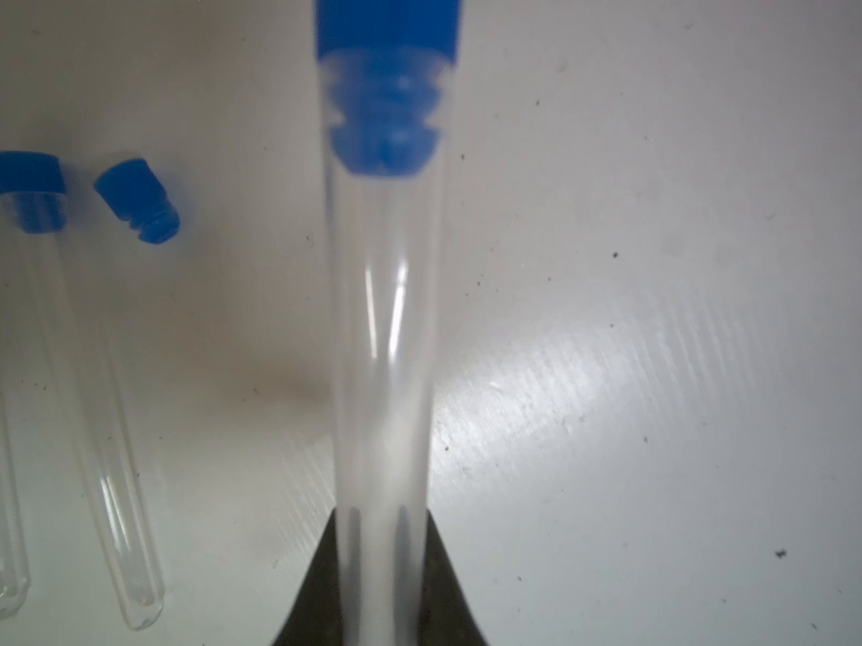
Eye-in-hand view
A gripper closing on the blue stopper at 129,187 needs an opening of about 0.6 in.
